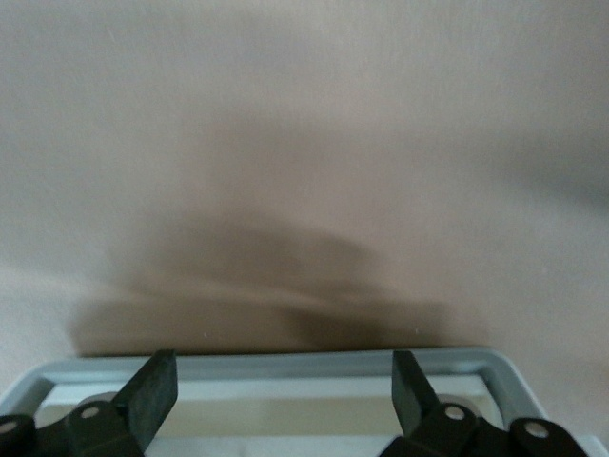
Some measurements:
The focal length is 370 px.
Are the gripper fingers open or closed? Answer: Open, spread apart
Compute the depth of the spot at column 209, row 186 in camera coordinates. Tell me briefly. Answer: I'd estimate 17.5 cm.
Need depth of the point at column 285, row 366 from the camera. Tell me briefly. Answer: The depth is 21.1 cm.
camera to the spot at column 143, row 372 distance pls
Tell me briefly. Answer: Roughly 12.9 cm.
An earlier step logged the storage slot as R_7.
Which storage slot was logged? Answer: R_7
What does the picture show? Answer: Two black gripper fingers over a grey-rimmed, pale container or tray at the bottom edge, with a plain beige surface and soft shadows beyond it.
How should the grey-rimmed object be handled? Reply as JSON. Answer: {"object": "grey-rimmed pale container or tray", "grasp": "by the rim", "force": "gentle", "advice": "keep it level and move slowly"}
